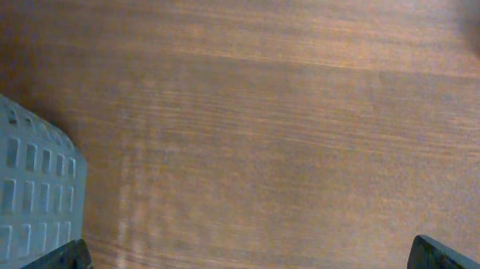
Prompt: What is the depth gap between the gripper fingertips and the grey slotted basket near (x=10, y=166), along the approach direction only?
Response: approximately 15.4 centimetres

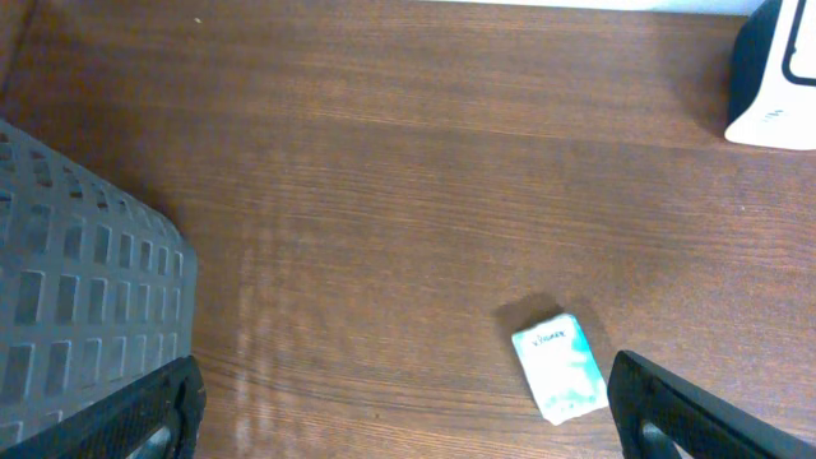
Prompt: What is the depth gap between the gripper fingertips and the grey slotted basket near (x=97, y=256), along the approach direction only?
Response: approximately 15.4 centimetres

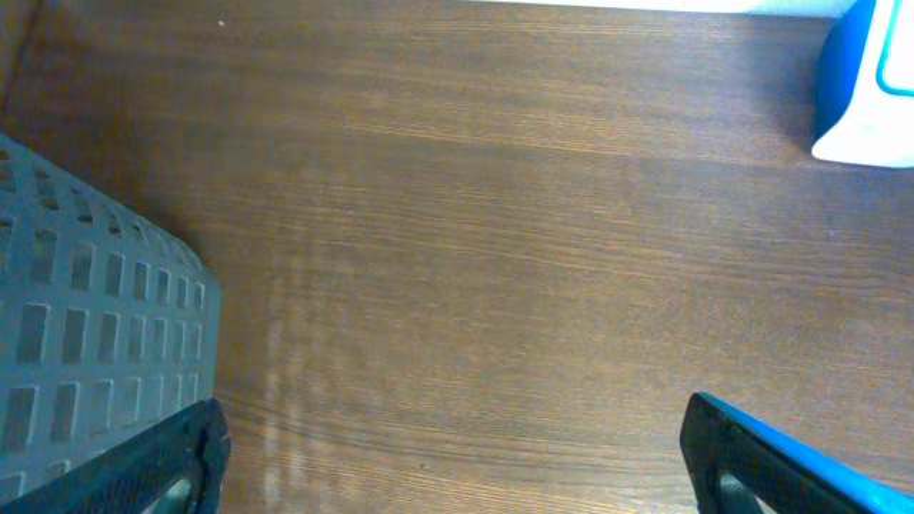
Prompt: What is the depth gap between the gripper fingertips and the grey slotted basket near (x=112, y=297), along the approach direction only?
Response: approximately 15.4 centimetres

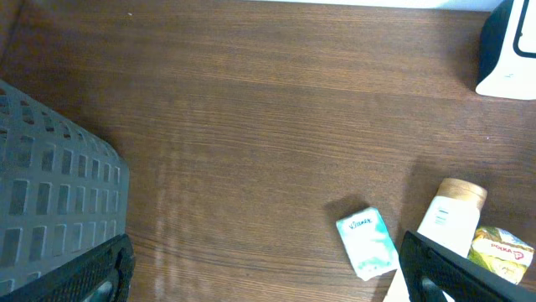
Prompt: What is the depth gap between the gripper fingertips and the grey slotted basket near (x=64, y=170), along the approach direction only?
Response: approximately 15.3 centimetres

